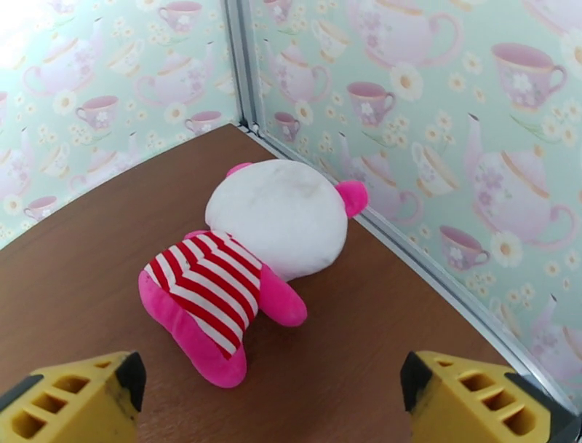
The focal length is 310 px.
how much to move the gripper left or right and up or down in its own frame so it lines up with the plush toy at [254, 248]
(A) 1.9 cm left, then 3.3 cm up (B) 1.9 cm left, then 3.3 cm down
(B)

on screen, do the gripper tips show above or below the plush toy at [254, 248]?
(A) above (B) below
(B)

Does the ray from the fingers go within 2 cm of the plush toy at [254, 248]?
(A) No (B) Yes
(A)

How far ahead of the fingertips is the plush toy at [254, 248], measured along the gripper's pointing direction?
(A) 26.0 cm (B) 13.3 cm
(B)

